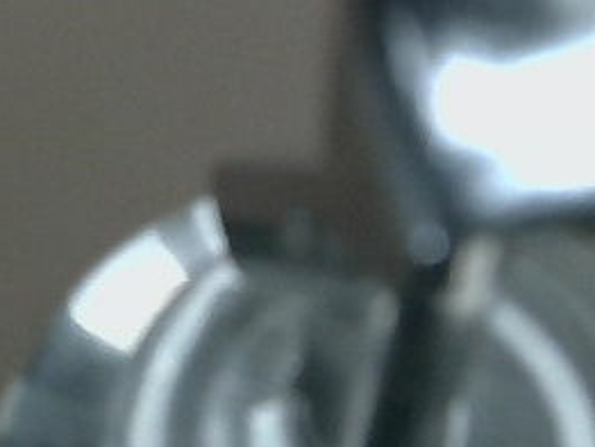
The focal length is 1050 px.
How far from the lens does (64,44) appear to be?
0.36 meters

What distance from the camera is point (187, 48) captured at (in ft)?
1.18

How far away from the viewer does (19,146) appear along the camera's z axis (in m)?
0.35

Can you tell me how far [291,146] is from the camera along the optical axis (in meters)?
0.36
